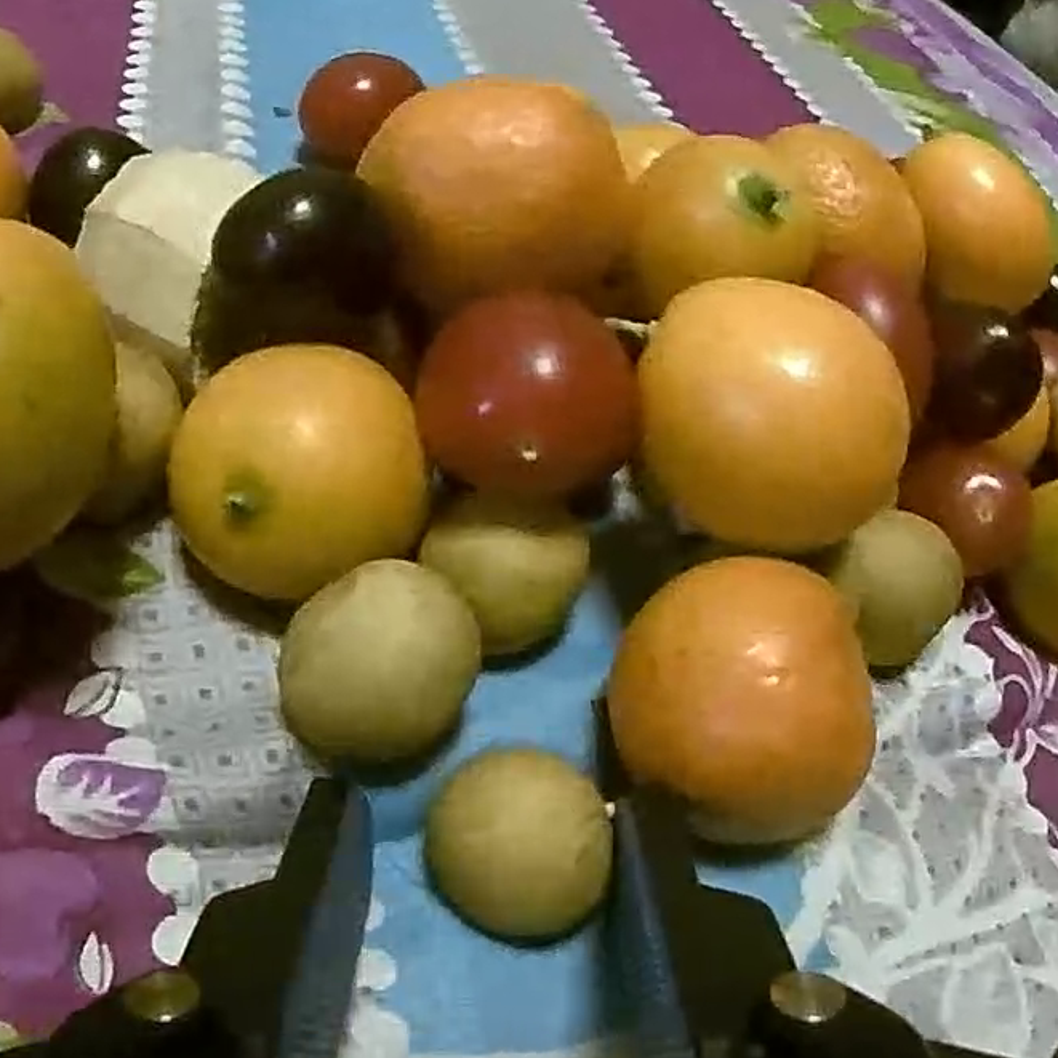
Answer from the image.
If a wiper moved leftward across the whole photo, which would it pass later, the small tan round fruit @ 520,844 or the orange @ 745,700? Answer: the small tan round fruit
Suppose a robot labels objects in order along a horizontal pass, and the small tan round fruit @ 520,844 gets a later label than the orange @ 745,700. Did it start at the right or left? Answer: right
